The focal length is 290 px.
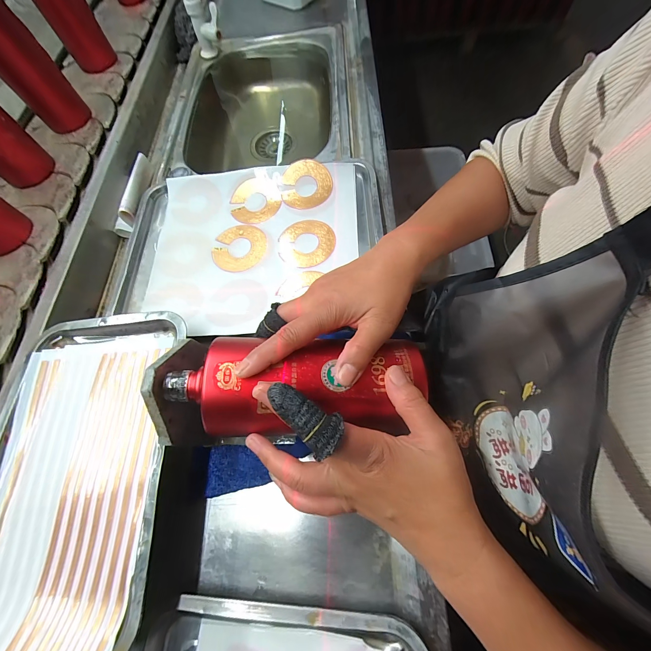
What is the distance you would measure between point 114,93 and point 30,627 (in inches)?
33.07

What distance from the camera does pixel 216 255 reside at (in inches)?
17.00

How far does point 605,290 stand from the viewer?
16.3 centimetres

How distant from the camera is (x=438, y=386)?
0.874 feet

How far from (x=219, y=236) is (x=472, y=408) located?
41.3 centimetres

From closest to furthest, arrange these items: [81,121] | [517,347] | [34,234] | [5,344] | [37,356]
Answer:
[517,347] < [37,356] < [5,344] < [34,234] < [81,121]

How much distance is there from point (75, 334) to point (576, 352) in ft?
1.605

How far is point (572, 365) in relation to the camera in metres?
0.175

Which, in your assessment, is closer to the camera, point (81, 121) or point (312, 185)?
point (312, 185)

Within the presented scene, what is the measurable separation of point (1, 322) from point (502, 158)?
65.6 centimetres

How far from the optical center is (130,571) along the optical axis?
243mm

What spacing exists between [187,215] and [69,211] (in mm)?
189

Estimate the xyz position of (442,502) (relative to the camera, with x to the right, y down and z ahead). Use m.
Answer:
(0.075, 0.114, 0.184)

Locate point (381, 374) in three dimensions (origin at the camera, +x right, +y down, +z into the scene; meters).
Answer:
(0.044, 0.039, 0.224)

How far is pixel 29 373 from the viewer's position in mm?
335

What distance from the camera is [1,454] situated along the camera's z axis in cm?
29.9

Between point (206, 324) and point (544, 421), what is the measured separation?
35.3 centimetres

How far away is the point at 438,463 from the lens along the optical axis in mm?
190

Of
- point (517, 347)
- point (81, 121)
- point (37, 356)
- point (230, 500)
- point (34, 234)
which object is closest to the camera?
point (517, 347)

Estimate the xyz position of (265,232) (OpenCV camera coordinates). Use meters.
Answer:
(-0.091, -0.142, 0.436)

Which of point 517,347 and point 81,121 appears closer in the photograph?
point 517,347

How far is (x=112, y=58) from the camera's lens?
2.126 ft

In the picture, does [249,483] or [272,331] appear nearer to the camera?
[272,331]
